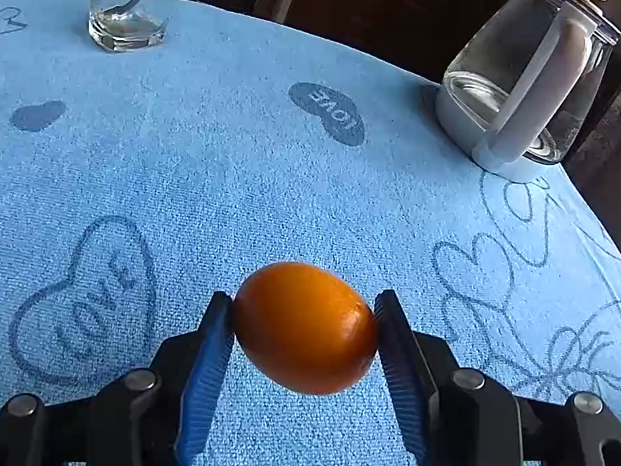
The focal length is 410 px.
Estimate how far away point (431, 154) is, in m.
0.330
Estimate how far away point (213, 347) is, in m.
0.093
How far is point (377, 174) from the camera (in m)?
0.277
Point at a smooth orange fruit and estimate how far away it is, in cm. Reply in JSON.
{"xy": [302, 326], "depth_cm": 10.1}
